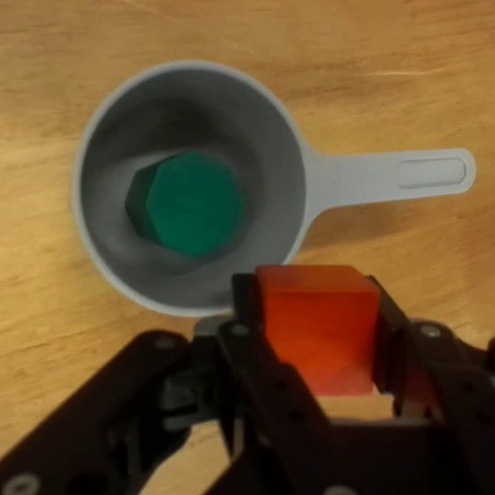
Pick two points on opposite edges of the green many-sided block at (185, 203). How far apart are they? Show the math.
Actual size ≈ 3.7 cm
Endpoints: (166, 247), (207, 154)
Apparent size = sqrt((207 - 166)^2 + (247 - 154)^2) = 102 px
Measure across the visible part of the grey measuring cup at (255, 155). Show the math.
Actual size ≈ 7.1 cm
Endpoints: (209, 63), (300, 246)
Apparent size = sqrt((300 - 209)^2 + (246 - 63)^2) = 204 px
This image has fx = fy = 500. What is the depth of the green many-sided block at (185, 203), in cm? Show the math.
Distance from the camera = focal length * actual size / apparent size = 500 * 3.7 / 102 = 18.1 cm
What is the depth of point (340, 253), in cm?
26.7
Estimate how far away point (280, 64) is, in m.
0.244
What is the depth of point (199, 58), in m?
0.229
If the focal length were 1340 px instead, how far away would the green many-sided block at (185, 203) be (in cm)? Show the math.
Distance from the camera = focal length * actual size / apparent size = 1340 * 3.7 / 102 = 48.6 cm
